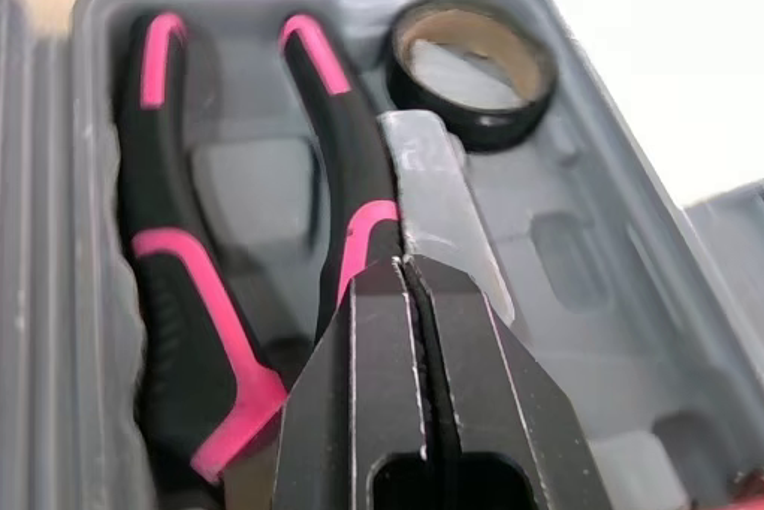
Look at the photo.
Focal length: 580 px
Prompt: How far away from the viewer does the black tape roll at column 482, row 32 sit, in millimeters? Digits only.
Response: 147

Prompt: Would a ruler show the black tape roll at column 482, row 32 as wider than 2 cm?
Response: Yes

